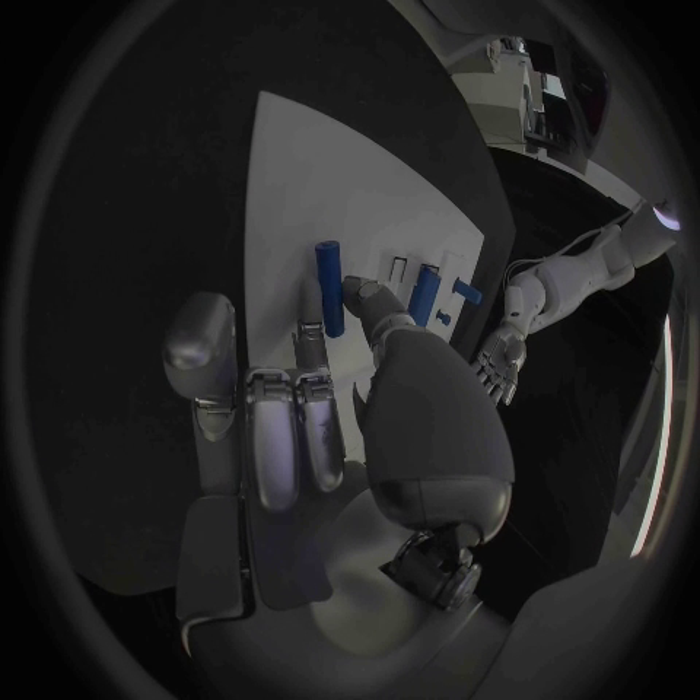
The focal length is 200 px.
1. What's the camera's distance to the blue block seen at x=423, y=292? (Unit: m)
About 0.187 m.
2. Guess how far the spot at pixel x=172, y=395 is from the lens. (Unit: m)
It's roughly 0.104 m from the lens.
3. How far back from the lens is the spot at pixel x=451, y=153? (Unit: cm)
The camera is 17.0 cm from the spot at pixel x=451, y=153.
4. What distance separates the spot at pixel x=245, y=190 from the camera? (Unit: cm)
I'd say 8.7 cm.
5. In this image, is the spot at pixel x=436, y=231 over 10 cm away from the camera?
Yes.
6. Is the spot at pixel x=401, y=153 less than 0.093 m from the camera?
No.
